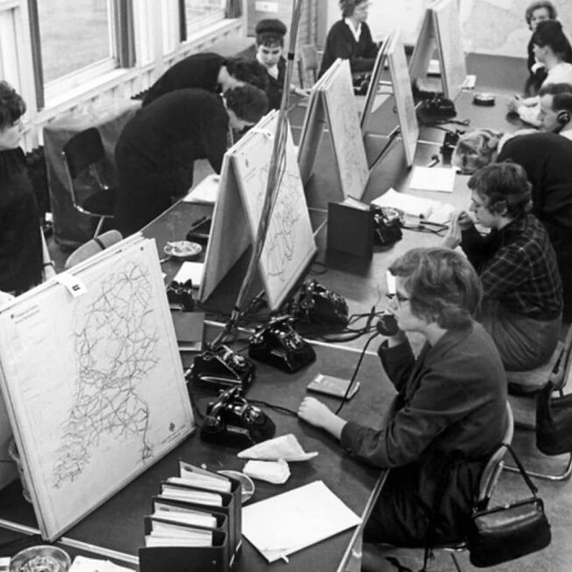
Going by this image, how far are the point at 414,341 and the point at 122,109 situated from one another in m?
2.97

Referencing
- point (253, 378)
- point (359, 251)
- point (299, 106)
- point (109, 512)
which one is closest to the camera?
point (109, 512)

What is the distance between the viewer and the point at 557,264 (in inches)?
162

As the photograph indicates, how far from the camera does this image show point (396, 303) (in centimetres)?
270

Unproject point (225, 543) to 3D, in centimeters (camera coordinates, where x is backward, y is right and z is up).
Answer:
(-199, -13, -55)

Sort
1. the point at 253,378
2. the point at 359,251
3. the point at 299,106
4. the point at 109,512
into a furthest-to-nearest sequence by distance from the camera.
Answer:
the point at 299,106 → the point at 359,251 → the point at 253,378 → the point at 109,512

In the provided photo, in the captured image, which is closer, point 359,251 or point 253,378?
point 253,378

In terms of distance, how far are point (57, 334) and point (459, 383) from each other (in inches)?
42.3

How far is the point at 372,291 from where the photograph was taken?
11.7ft

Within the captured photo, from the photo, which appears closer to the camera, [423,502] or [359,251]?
[423,502]

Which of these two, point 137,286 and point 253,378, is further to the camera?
point 253,378

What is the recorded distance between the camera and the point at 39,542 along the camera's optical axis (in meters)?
2.19

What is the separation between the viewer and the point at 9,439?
225 cm

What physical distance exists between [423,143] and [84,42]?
531cm

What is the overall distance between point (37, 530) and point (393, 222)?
2268mm

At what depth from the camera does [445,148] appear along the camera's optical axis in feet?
17.3

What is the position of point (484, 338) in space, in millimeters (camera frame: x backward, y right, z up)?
(-2623, 558, -148)

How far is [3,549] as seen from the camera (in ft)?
7.08

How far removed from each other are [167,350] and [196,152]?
214 cm

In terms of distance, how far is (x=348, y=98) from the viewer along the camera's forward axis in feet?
14.7

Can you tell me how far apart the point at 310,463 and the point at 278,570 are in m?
0.43

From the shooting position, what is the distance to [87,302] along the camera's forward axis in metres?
2.22

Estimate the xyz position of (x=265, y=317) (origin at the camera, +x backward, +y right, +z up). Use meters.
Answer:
(-3.28, -0.07, -0.11)
